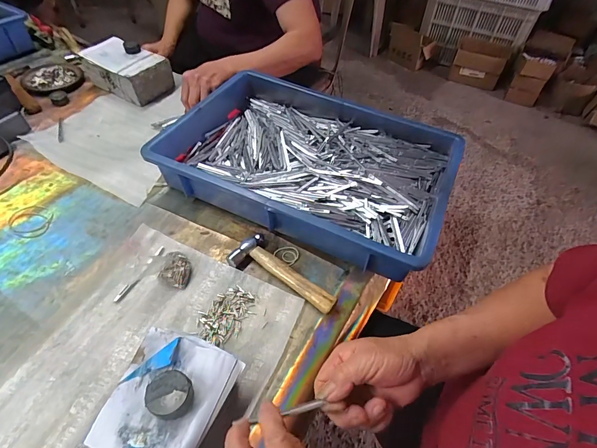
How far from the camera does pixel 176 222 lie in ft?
1.677

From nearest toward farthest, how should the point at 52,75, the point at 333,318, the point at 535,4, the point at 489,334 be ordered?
1. the point at 489,334
2. the point at 333,318
3. the point at 52,75
4. the point at 535,4

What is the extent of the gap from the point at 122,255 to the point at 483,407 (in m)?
0.448

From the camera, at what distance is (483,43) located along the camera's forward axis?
4.961ft

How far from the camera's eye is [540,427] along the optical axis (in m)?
0.210

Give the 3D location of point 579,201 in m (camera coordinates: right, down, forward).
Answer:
(1.021, -0.083, 1.172)

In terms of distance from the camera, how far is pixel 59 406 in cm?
34.5

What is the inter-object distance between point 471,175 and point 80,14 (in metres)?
2.219

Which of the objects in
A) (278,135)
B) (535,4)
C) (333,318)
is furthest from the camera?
(535,4)

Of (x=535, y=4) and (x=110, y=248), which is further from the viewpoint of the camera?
(x=535, y=4)

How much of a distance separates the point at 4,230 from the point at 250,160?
0.357 meters

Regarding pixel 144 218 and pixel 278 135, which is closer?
pixel 144 218

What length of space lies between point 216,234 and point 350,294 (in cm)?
21.2

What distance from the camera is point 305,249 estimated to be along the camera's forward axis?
48.5cm

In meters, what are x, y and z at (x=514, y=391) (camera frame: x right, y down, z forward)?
(0.155, 0.120, 0.233)

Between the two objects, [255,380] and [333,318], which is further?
[333,318]

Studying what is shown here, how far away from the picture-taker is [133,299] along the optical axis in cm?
42.9

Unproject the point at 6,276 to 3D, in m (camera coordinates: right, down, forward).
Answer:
(-0.369, 0.066, 0.443)

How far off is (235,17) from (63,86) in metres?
0.401

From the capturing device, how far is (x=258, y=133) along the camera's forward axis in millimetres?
609

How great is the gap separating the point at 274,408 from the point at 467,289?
3.002ft

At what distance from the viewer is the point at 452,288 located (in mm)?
1016

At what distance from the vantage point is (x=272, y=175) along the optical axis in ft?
1.721
